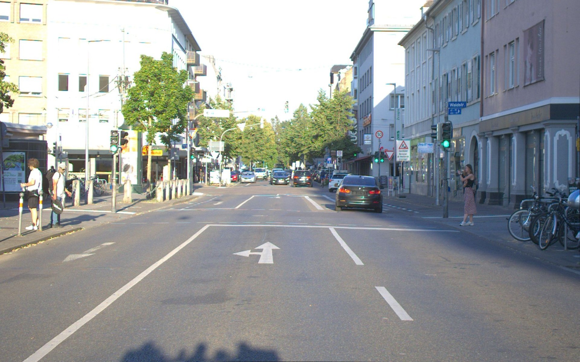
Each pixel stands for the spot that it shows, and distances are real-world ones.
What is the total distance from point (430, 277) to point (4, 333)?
21.9ft

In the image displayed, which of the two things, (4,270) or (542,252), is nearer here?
(4,270)

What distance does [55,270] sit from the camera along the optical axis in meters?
15.6

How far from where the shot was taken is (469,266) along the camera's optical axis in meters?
16.0

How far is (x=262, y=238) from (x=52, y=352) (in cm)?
1311

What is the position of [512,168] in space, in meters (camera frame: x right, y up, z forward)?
(9.85, 0.38, 45.35)

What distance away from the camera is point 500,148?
45394mm

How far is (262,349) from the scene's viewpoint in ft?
27.9

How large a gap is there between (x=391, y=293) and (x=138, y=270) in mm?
4406

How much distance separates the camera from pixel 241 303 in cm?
1135

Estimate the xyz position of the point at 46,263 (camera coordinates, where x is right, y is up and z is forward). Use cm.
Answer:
(-395, -140, 1693)

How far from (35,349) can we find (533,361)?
4.07 meters

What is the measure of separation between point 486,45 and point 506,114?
630 cm

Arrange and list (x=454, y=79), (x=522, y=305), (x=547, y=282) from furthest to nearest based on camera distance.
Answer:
1. (x=454, y=79)
2. (x=547, y=282)
3. (x=522, y=305)

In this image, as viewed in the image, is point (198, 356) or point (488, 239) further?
point (488, 239)

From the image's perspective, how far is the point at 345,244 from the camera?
66.0 ft

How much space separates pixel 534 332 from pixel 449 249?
9858 millimetres

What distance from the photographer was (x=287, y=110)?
2860 inches

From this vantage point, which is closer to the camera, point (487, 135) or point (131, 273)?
point (131, 273)

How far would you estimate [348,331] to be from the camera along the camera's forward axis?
9.51 m

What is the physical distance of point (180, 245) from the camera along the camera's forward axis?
1984cm

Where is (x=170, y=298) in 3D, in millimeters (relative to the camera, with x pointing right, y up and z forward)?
(-1347, -1380, 11856)

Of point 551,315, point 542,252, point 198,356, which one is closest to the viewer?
point 198,356
